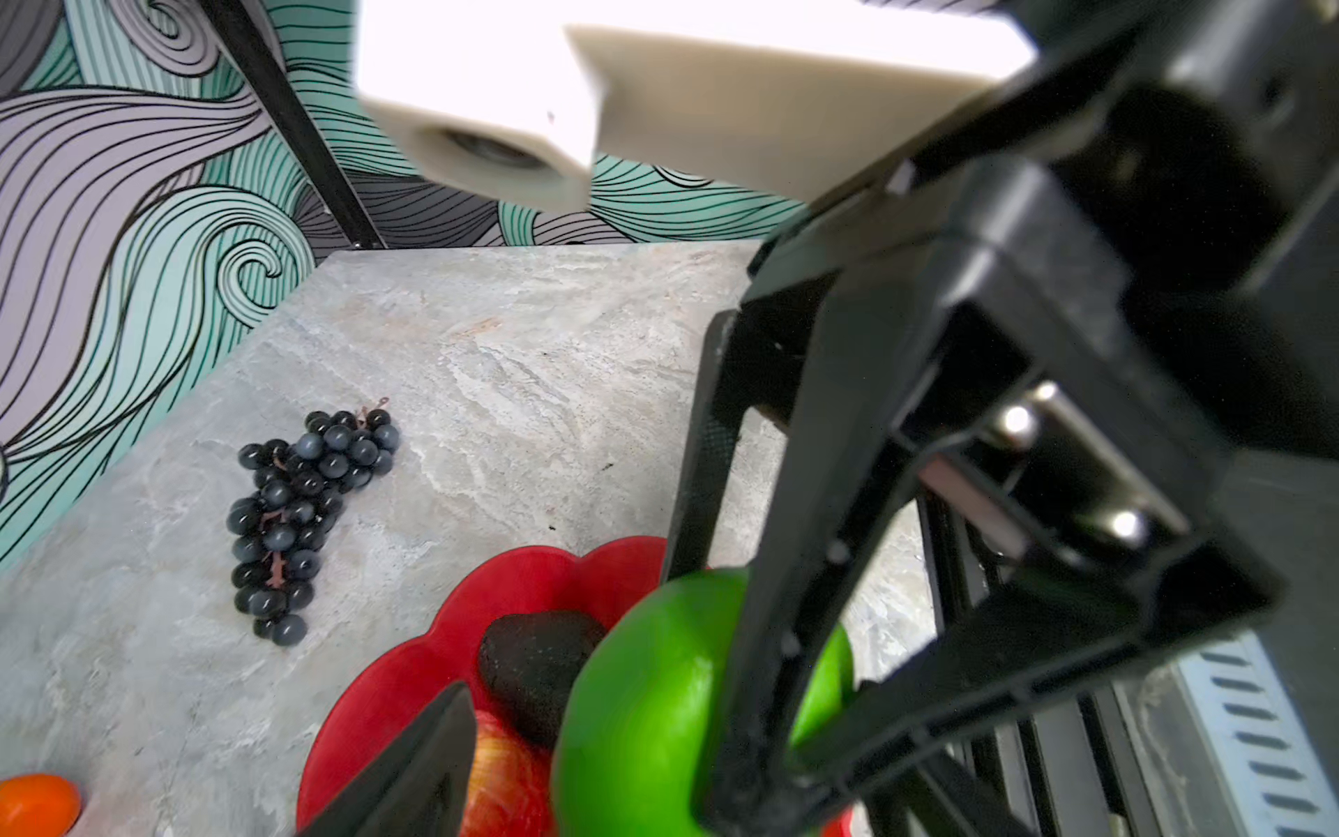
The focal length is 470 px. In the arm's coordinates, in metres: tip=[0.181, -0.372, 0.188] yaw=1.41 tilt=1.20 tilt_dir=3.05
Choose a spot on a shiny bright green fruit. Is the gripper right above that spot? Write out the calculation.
Shiny bright green fruit: at (637, 717)
Going straight down, the gripper lands at: (655, 702)
Error right in the image ≈ 0.001 m
Error up in the image ≈ -0.008 m
Image right, in the arm's axes = (cos(yaw), sin(yaw)) = (cos(1.41), sin(1.41)) = (0.160, 0.987)
Image up, in the arm's axes = (-sin(yaw), cos(yaw)) = (-0.987, 0.160)
Move = error right × image right + error up × image up = 0.001 × (0.160, 0.987) + (-0.008) × (-0.987, 0.160) = (0.008, 0.000) m
Goal = tip + move = (0.181, -0.372) + (0.008, 0.000) = (0.189, -0.372) m
Distance to move = √(0.008² + 0.000²) = 0.008 m
Lined up (within 0.02 m)? 0.008 < 0.02, so yes
